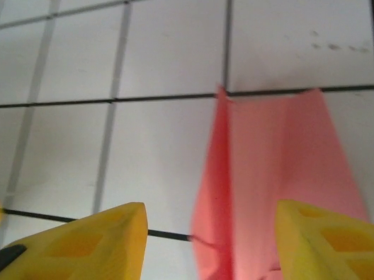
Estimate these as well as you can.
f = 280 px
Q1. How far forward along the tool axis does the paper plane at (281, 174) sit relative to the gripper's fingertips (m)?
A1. 0.073 m

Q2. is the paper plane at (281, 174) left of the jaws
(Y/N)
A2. N

